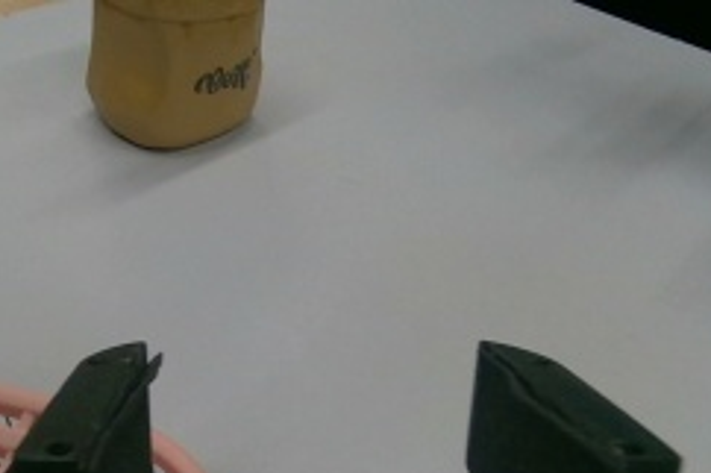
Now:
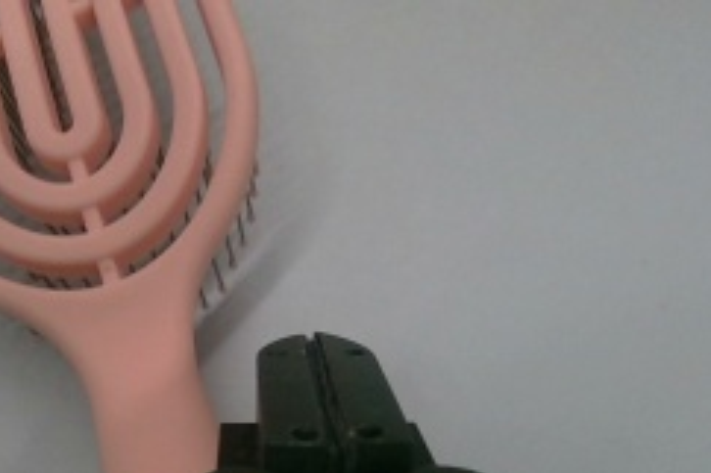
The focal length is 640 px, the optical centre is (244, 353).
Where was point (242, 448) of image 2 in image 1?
on the gripper
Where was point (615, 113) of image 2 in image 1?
out of view
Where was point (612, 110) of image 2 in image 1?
out of view
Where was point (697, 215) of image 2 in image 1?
out of view
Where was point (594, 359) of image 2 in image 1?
out of view
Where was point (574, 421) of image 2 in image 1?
out of view
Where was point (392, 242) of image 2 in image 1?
out of view
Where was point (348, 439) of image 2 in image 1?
on the gripper
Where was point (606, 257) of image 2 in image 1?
out of view
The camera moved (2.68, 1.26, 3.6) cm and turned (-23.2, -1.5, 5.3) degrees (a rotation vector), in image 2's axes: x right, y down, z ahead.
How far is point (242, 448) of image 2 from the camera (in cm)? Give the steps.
In image 1: it moves with the camera, so can't triangulate
Estimated depth ≈ 8.6 cm
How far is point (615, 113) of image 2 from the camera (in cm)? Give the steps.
In image 1: out of view, so can't triangulate
Estimated depth ≈ 16.1 cm
